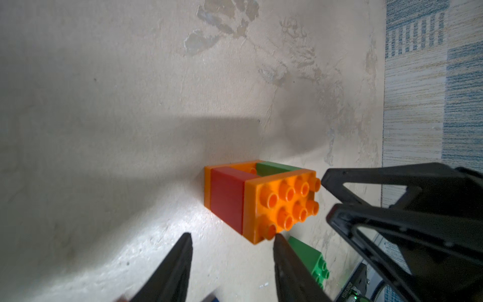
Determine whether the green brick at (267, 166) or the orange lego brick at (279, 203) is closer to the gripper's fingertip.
orange lego brick
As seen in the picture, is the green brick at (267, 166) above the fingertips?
yes
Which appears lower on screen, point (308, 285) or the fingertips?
point (308, 285)
